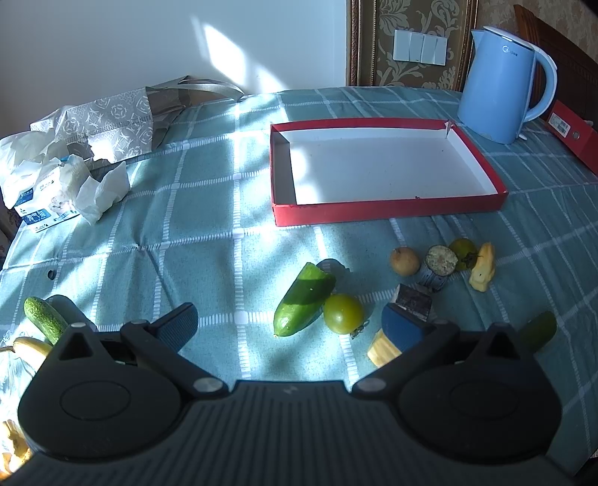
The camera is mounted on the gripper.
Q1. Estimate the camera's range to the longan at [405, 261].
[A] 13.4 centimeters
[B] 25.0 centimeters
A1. B

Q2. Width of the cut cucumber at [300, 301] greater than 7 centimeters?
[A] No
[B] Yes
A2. A

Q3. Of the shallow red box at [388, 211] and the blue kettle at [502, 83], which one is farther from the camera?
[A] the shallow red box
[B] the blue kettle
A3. B

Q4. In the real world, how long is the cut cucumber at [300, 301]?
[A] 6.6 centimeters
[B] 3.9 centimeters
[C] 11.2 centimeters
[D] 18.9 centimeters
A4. A

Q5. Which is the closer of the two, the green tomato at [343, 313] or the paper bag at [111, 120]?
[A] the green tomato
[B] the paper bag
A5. A

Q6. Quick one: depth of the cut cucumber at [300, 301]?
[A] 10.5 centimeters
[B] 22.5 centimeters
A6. B

